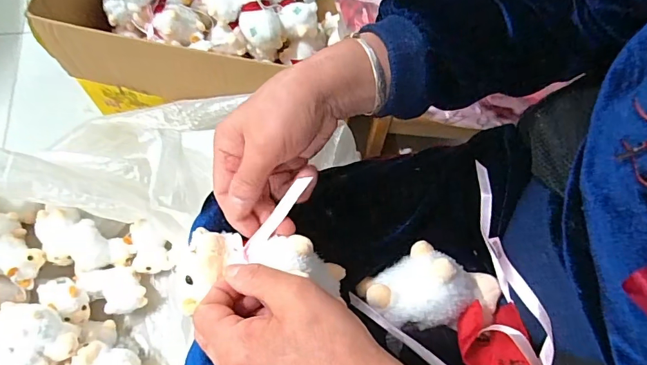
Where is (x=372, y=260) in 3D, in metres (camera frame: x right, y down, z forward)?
(0.042, 0.067, 0.362)

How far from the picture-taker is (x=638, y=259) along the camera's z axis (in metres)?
0.25

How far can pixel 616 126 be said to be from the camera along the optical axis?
0.917 feet

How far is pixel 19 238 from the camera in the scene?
73.1cm

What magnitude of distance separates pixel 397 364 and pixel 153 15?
759 millimetres

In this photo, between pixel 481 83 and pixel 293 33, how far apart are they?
535 mm

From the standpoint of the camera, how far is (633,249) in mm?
252

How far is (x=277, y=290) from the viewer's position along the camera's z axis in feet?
0.83

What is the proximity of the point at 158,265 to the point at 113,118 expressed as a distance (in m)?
0.27

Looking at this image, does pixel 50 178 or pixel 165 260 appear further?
pixel 165 260

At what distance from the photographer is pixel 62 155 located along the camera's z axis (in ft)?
2.36

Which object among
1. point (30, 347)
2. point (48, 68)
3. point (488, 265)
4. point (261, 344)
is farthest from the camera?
point (48, 68)

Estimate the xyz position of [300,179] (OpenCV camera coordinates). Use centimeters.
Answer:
(-1.7, -0.2, 30.4)

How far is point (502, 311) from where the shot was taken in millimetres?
368

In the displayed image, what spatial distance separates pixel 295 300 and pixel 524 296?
0.677ft

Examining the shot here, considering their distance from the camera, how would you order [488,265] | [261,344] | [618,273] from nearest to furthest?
[261,344] < [618,273] < [488,265]

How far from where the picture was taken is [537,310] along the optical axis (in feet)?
1.10

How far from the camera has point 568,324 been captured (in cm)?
31.6

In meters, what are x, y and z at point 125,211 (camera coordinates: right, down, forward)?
(-0.317, 0.048, 0.673)

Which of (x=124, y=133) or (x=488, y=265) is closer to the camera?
(x=488, y=265)

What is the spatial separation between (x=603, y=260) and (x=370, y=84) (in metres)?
0.20

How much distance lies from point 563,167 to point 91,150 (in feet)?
2.35

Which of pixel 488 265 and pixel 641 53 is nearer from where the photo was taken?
pixel 641 53
